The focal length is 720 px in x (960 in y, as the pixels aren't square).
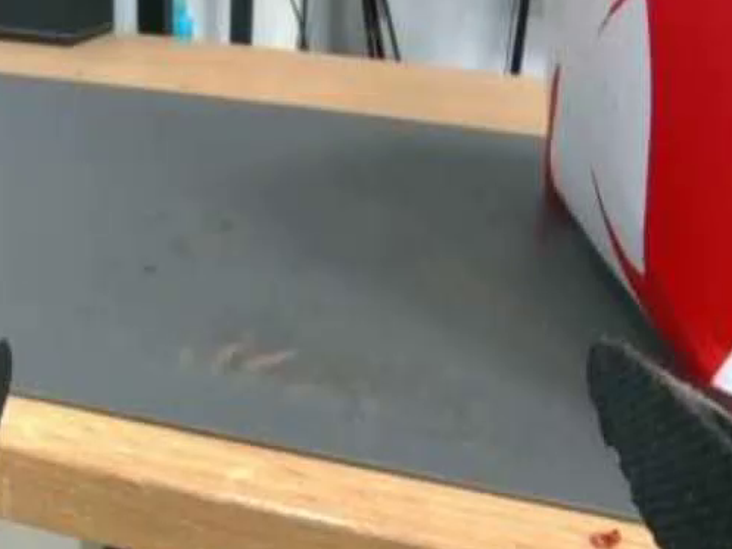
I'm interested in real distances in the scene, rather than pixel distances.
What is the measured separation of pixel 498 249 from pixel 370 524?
0.659ft

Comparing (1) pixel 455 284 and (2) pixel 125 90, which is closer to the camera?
(1) pixel 455 284

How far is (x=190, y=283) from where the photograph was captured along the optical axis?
316 millimetres

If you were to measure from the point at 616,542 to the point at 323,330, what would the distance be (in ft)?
0.41

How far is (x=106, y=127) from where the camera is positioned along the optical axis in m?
0.49

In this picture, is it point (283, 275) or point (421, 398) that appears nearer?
point (421, 398)

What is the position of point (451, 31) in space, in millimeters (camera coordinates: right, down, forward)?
(325, -725, 3050)

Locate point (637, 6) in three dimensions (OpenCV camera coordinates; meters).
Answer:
(0.101, -0.075, 0.300)

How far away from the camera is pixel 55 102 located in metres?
0.54

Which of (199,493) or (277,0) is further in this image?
(277,0)

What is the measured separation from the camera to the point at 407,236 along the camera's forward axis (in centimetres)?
38.9

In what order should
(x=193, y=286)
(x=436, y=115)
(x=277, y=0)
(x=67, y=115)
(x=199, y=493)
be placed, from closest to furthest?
(x=199, y=493) < (x=193, y=286) < (x=67, y=115) < (x=436, y=115) < (x=277, y=0)

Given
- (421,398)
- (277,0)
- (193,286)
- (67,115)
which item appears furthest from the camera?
(277,0)

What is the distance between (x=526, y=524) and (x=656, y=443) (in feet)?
0.37

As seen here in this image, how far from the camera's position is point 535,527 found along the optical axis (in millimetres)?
223

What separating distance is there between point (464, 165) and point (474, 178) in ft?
0.08

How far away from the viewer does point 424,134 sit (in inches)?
22.16

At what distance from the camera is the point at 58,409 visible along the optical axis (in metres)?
0.23

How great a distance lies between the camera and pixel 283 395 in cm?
25.5

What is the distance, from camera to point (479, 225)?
417mm

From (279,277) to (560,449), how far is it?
0.14 meters

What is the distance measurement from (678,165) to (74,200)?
0.29m

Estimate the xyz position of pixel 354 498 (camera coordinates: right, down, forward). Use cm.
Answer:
(-0.4, 5.2, 22.1)
